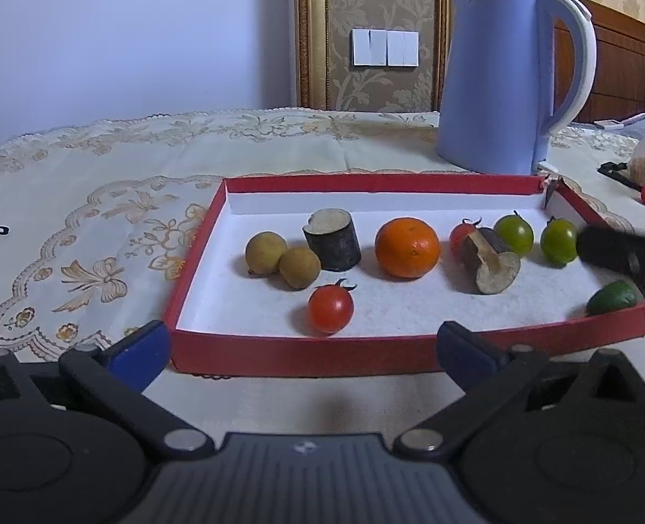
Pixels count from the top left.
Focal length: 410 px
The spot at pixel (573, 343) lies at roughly 200 mm from the camera.
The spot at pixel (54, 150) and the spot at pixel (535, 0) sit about 715 mm from each other.
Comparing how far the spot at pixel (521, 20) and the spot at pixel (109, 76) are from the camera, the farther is the spot at pixel (109, 76).
